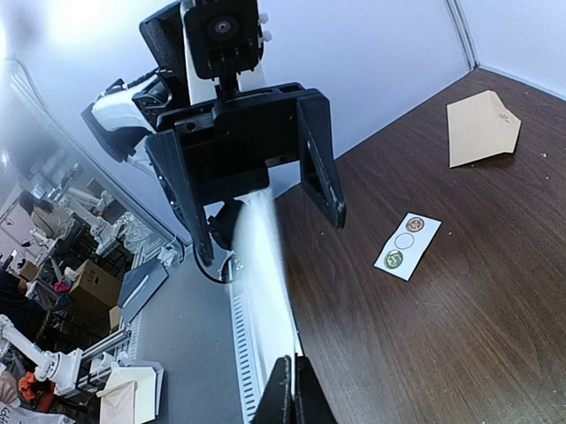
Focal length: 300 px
### I need the approach-axis distance from the fingertips to the small white card. I need it in cm.
32.5 centimetres

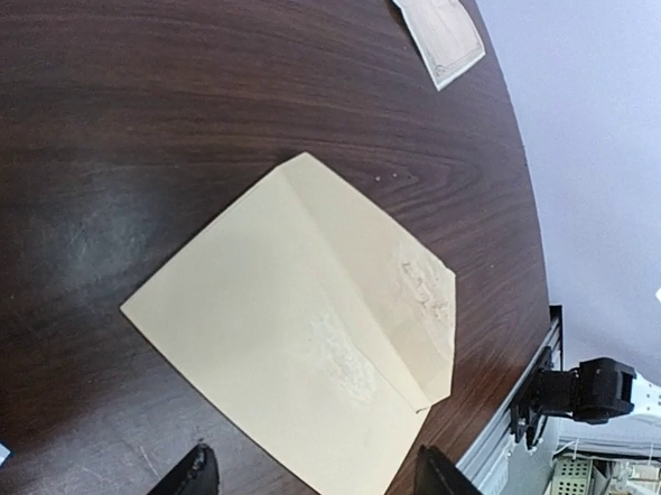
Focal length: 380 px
### I need the approach-axis distance from the fingertips to the envelope seen at x=304, y=311. I need it in cm.
11.5 centimetres

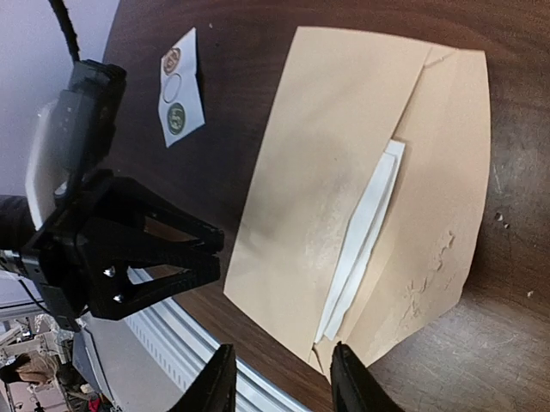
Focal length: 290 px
### I need the approach-axis distance from the fingertips to the envelope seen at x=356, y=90. I need it in cm.
11.0 centimetres

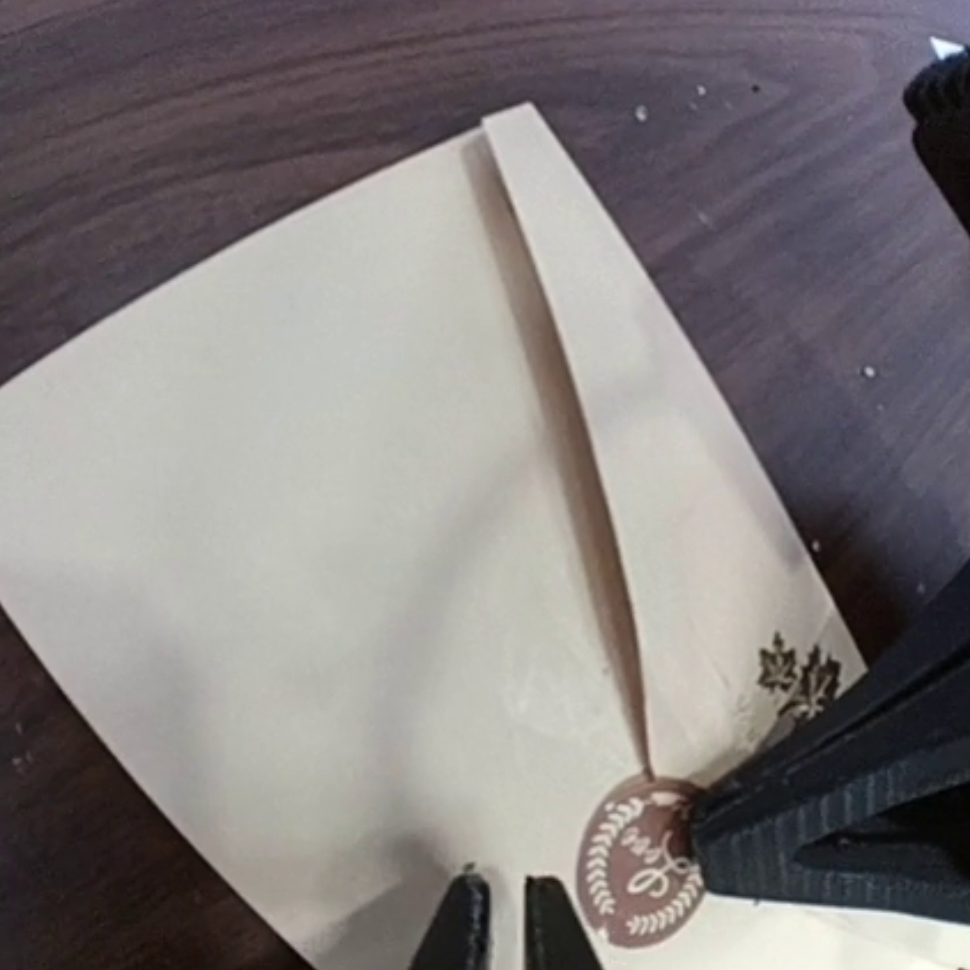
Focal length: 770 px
### I need the approach-axis distance from the fingertips to the envelope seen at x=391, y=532. I need it in cm.
3.1 centimetres

